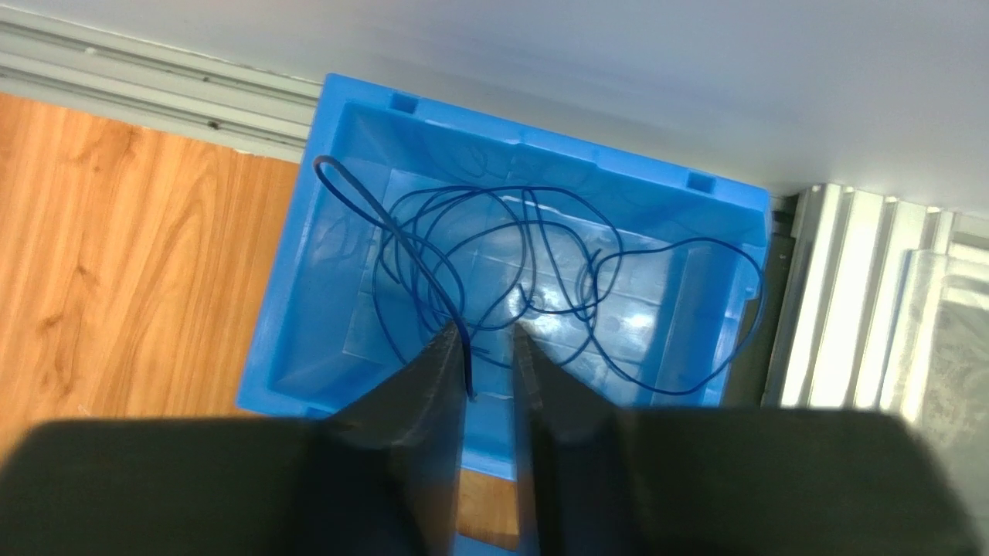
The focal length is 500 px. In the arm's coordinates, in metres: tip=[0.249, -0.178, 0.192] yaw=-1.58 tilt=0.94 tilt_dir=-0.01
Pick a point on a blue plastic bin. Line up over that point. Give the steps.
Blue plastic bin: pixel (413, 144)
Going straight down, the gripper lands at: (489, 317)
Gap right in the picture ≈ -0.039 m
Gap up in the picture ≈ 0.091 m
Picture right, in the arm's axes = (cos(yaw), sin(yaw)) = (cos(-1.58), sin(-1.58)) = (-0.009, -1.000)
Picture up, in the arm's axes = (-sin(yaw), cos(yaw)) = (1.000, -0.009)
Move = gap right * picture right + gap up * picture up = -0.039 * (-0.009, -1.000) + 0.091 * (1.000, -0.009) = (0.091, 0.038) m
New position = tip + move = (0.249, -0.178) + (0.091, 0.038) = (0.340, -0.140) m
Distance to move = sqrt(0.091^2 + 0.038^2) = 0.099 m
Lined up before the move (within 0.02 m)? 0.099 >= 0.02, so no
